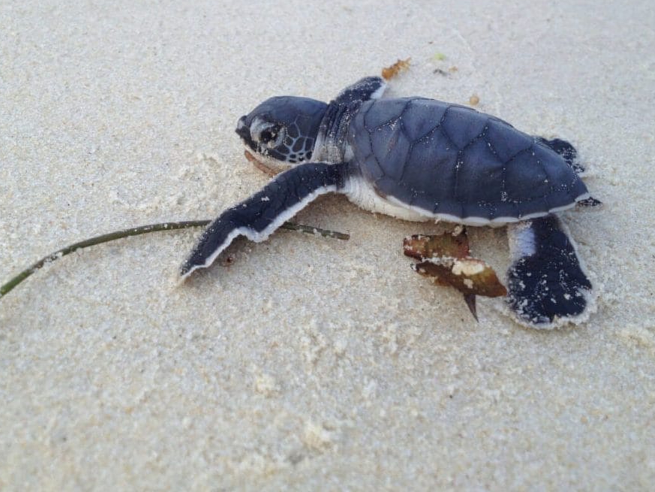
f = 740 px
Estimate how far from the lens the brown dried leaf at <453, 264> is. 133 millimeters
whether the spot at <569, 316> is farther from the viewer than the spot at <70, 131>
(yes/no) no
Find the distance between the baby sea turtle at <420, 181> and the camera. 143 millimeters
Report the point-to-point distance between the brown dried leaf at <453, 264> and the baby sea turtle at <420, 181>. 18 millimeters
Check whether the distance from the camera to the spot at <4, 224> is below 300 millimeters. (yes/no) yes
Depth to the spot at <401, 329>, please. 129 millimeters
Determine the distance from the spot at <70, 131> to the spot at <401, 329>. 85 millimeters
